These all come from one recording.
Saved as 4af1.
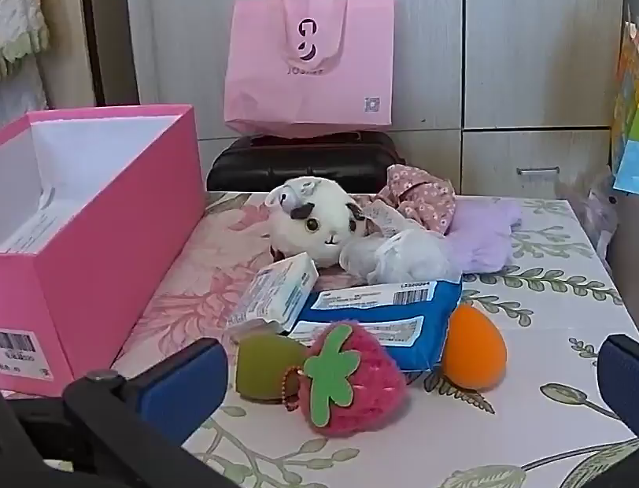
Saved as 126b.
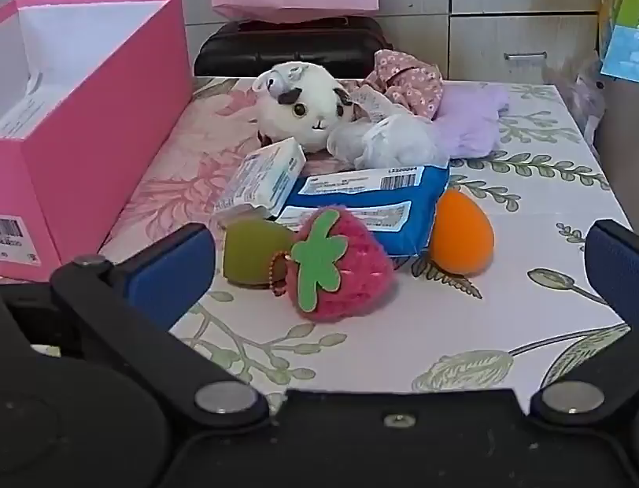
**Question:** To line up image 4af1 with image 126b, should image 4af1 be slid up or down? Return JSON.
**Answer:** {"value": "up"}

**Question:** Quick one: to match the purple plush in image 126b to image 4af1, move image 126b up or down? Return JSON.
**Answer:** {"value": "down"}

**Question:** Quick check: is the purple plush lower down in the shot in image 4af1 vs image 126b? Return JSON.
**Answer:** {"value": "yes"}

